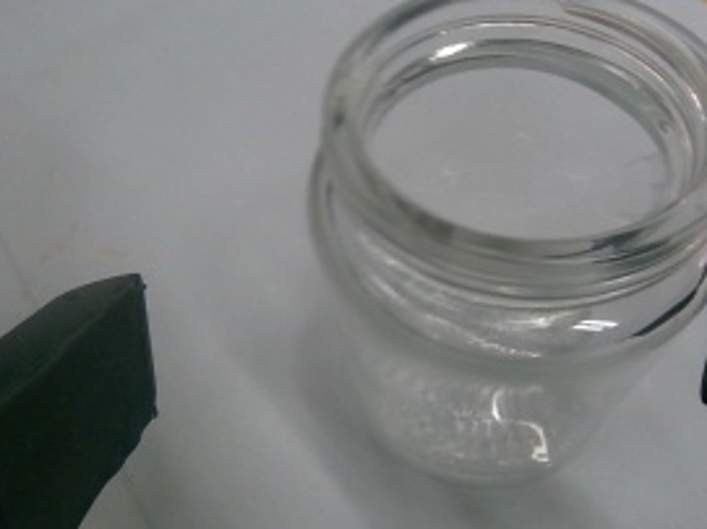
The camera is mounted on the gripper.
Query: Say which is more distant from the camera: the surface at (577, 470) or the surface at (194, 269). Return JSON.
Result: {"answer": "surface at (194, 269)"}
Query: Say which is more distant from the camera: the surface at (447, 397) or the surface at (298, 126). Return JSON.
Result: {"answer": "surface at (298, 126)"}
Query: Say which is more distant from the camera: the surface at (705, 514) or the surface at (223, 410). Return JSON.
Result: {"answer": "surface at (223, 410)"}
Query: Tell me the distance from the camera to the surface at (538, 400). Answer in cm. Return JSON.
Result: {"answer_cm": 15.5}
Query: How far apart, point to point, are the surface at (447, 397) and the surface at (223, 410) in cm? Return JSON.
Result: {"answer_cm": 6.5}
